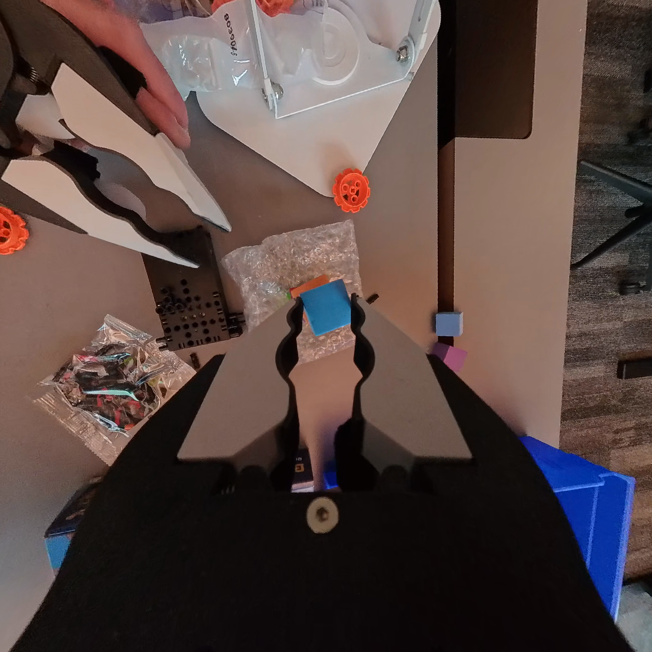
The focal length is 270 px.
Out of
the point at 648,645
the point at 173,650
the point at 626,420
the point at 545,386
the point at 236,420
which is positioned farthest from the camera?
the point at 648,645

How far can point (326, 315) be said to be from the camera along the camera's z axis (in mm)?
148

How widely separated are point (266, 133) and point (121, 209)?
0.157 metres

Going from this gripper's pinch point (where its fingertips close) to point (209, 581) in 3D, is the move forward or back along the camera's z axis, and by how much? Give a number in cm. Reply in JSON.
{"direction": "back", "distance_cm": 11.1}

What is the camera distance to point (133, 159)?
15.2cm

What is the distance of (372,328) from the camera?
10.7cm

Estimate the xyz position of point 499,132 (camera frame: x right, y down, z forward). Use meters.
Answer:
(0.193, -0.215, 0.305)

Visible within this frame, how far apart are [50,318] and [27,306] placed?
2.0cm

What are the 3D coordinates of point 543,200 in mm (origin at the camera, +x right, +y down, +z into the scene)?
(258, -149, 324)

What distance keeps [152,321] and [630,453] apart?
2.117 meters

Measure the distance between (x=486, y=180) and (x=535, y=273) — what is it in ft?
0.418

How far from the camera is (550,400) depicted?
0.363 metres

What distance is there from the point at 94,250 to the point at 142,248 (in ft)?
0.389

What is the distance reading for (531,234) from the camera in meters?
0.327

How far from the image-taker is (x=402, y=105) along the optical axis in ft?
0.930

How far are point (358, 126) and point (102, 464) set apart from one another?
0.430m

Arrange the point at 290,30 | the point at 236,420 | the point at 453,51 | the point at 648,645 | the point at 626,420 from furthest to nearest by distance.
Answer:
the point at 648,645 > the point at 626,420 > the point at 453,51 > the point at 290,30 > the point at 236,420

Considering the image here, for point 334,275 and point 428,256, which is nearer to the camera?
point 334,275

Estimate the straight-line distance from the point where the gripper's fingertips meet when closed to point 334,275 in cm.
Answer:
12.8

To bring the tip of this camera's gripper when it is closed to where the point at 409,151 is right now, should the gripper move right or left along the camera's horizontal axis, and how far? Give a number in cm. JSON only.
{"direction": "right", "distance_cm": 8.8}

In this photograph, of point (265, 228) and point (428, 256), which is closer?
point (265, 228)

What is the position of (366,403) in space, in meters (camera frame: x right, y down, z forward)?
(0.011, 0.022, 0.076)

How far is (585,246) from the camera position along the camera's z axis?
3.869 ft

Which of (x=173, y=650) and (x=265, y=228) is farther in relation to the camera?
(x=265, y=228)

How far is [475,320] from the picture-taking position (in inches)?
12.98

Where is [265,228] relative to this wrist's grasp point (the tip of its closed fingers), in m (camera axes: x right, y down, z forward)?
(-0.062, -0.084, 0.125)

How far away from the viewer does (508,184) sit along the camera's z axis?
31.5 cm
